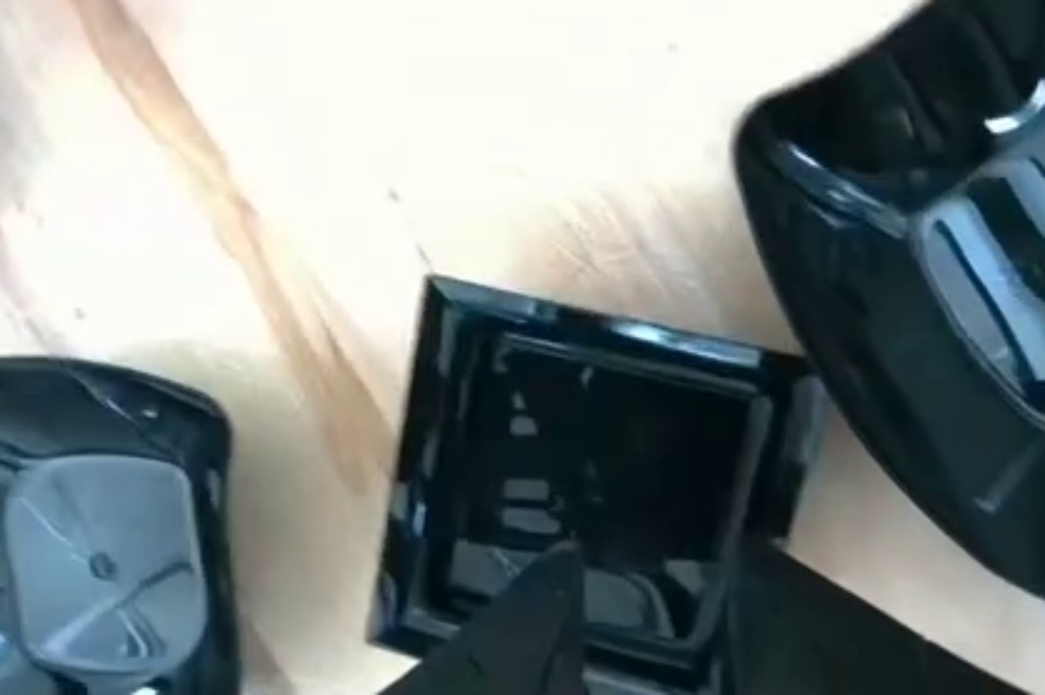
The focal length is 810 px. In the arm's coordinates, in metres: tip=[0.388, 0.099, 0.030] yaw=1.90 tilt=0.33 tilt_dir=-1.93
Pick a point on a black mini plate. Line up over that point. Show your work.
Black mini plate: pixel (608, 436)
Where the gripper would land: (663, 541)
Offset right in the image ≈ -0.008 m
Offset up in the image ≈ 0.016 m
Image right, in the arm's axes = (cos(yaw), sin(yaw)) = (cos(1.90), sin(1.90)) = (-0.323, 0.946)
Image up, in the arm's axes = (-sin(yaw), cos(yaw)) = (-0.946, -0.323)
Move = offset right × image right + offset up × image up = -0.008 × (-0.323, 0.946) + 0.016 × (-0.946, -0.323) = (-0.013, -0.013) m
Target = tip + move = (0.388, 0.099) + (-0.013, -0.013) = (0.375, 0.086) m
Length of the move = √((-0.013)² + (-0.013)²) = 0.018 m
Lined up before moving (within 0.02 m)? 0.018 < 0.02, so yes
